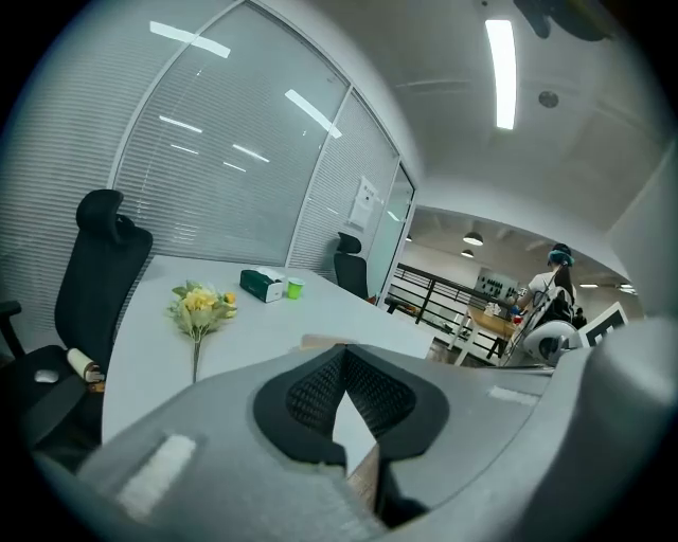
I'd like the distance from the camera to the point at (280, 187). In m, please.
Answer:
0.904 metres
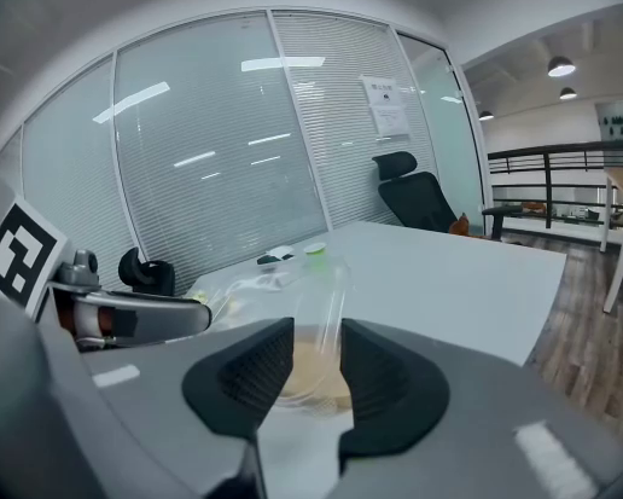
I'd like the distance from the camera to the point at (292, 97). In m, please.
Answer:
0.853 metres
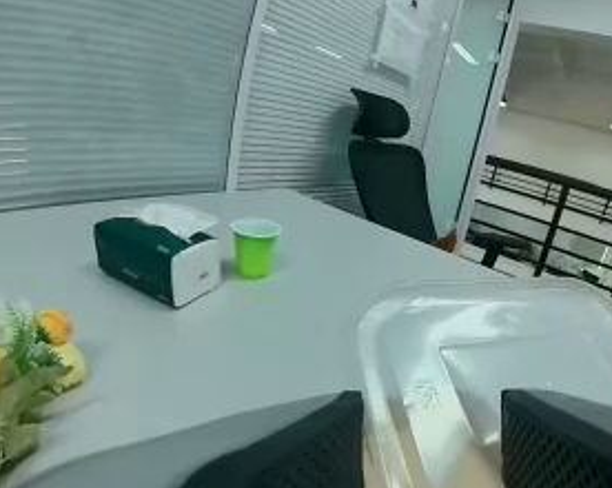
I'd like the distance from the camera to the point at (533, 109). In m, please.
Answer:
3.311 metres
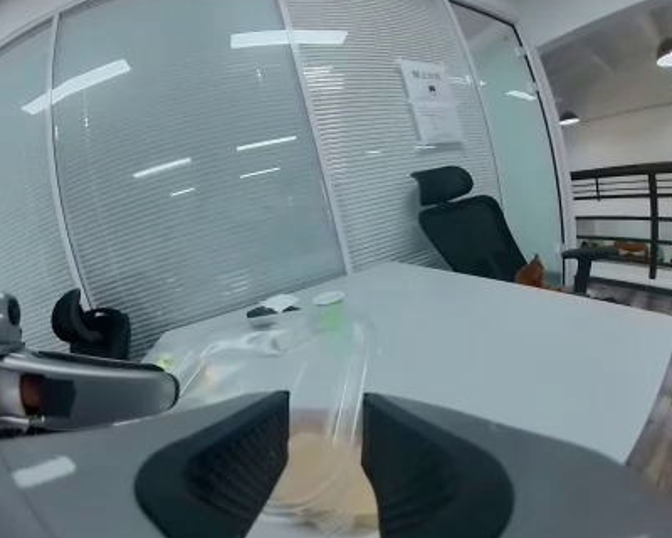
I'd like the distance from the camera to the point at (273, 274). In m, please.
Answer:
0.993 metres
